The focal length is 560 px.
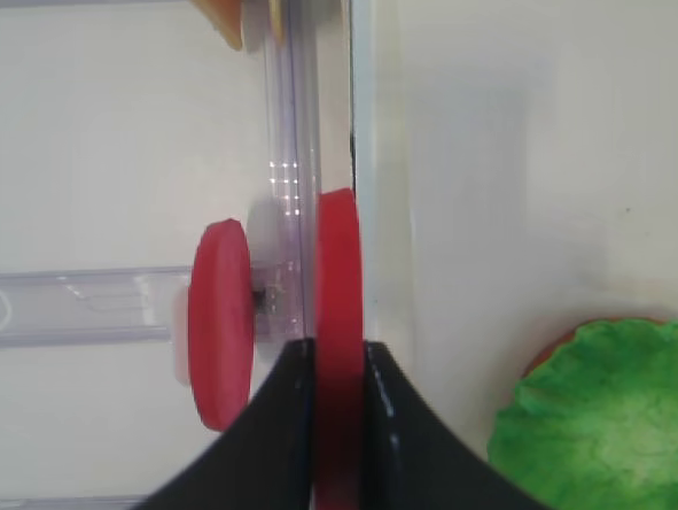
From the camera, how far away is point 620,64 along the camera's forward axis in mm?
241

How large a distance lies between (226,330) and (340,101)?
0.371 ft

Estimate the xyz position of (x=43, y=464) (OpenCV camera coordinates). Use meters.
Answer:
(-0.144, 0.102, 0.278)

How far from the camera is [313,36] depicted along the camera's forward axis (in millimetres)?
239

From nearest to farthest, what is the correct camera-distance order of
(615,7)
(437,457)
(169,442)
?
(437,457) < (615,7) < (169,442)

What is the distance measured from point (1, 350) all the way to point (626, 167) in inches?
11.72

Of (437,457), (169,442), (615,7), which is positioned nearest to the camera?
(437,457)

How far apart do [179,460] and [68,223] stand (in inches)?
4.90

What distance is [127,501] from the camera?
28.1 cm

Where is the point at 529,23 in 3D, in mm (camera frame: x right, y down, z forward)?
(81, -99, 239)

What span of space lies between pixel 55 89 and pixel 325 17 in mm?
122

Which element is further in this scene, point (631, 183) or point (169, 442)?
point (169, 442)

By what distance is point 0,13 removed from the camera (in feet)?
0.790

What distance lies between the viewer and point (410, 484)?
69 millimetres

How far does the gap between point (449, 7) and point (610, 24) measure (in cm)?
6.9

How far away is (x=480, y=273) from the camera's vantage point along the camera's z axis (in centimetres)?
25.9

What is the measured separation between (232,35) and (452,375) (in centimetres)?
17.9

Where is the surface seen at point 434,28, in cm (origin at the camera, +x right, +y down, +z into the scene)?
(4.1, -9.8, 24.0)

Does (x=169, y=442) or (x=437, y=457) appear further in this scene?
(x=169, y=442)

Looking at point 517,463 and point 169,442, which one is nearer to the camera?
point 517,463

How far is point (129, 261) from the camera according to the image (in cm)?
25.9

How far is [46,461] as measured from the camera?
278 millimetres

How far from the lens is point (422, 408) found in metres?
0.089
